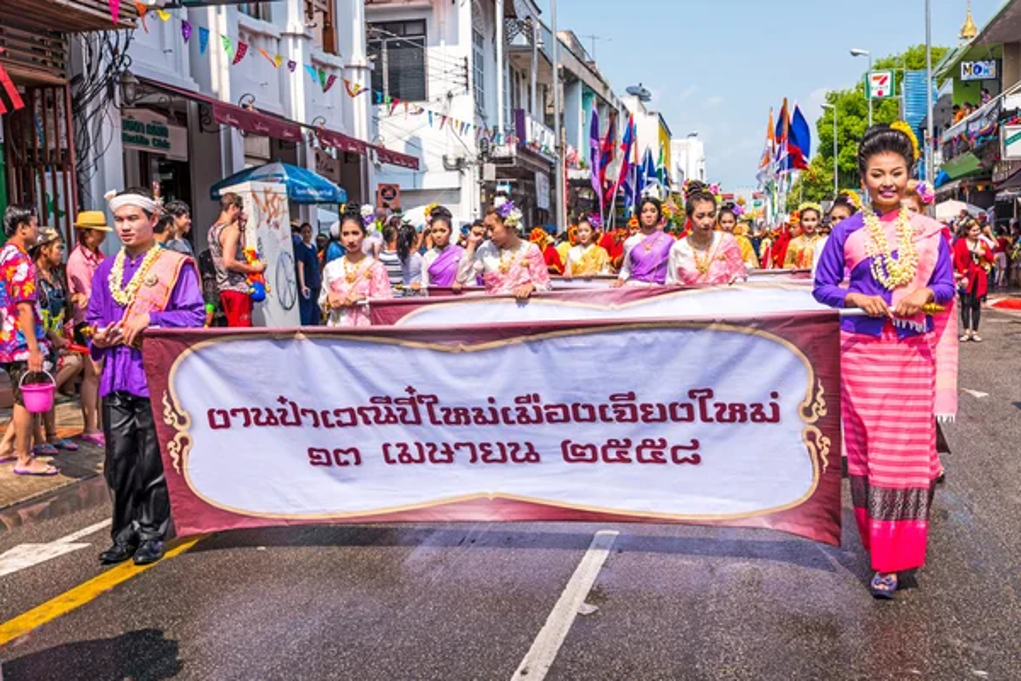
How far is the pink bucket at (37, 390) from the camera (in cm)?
725.4
